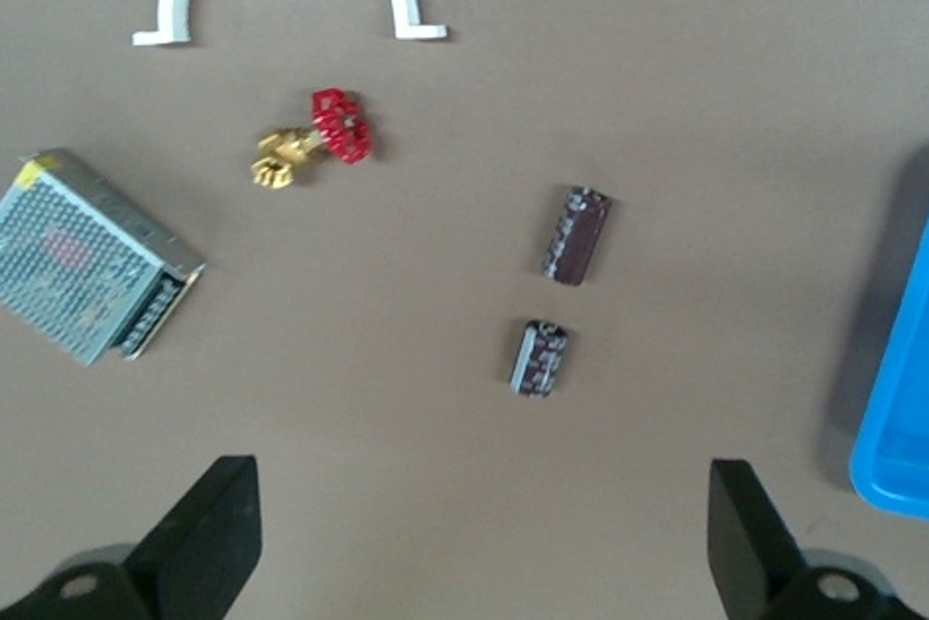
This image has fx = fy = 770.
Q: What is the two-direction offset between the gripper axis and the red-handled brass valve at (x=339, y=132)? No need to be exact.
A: Move the gripper 11 cm left and 8 cm up.
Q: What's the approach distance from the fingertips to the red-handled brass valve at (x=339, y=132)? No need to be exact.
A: 32 cm or so.
